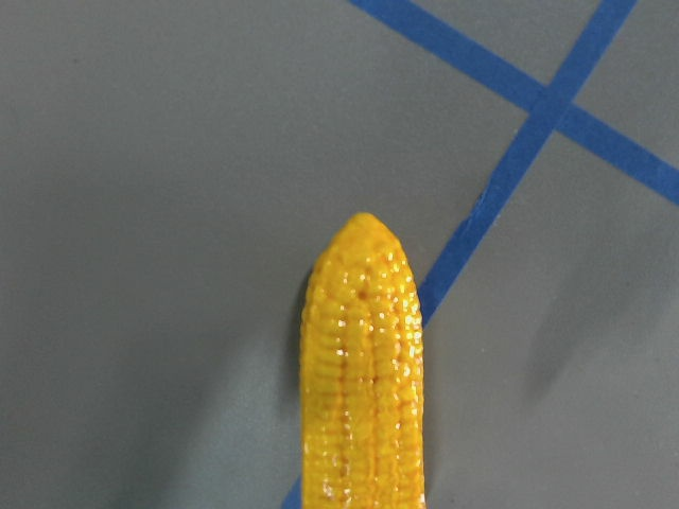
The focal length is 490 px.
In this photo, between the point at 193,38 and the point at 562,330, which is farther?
the point at 562,330

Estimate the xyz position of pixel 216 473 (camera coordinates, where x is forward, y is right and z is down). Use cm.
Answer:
(18.9, -4.8, 8.6)

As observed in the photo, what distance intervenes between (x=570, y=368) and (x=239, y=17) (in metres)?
0.168

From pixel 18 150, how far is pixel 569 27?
0.607ft

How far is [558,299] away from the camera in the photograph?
175 mm

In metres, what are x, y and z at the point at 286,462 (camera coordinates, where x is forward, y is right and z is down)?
(0.189, -0.020, 0.081)

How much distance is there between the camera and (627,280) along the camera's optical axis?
173 mm

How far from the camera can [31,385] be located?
0.596ft

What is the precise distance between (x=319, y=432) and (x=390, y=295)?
4.6 centimetres

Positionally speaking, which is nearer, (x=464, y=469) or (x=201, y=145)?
(x=201, y=145)

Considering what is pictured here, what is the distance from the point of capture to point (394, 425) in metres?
0.146

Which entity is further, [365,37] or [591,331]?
[591,331]

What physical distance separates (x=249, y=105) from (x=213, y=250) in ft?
0.167

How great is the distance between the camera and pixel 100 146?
0.164m

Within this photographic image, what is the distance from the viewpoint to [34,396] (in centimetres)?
18.3

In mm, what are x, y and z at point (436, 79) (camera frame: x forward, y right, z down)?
(159, 31, -57)

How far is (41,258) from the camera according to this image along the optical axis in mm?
171

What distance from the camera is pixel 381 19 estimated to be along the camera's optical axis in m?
0.155

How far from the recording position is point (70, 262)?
0.564ft

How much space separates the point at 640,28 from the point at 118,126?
17.2 cm

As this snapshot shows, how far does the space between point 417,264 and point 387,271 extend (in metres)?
0.031
